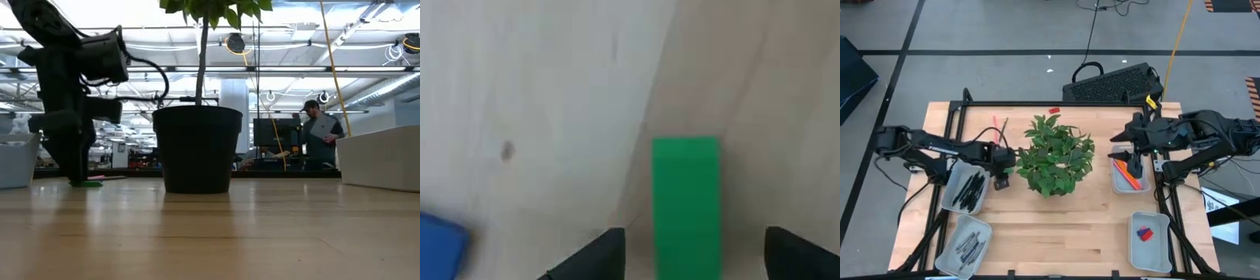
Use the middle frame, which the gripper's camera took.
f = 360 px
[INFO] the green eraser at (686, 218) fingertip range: 0.9 cm
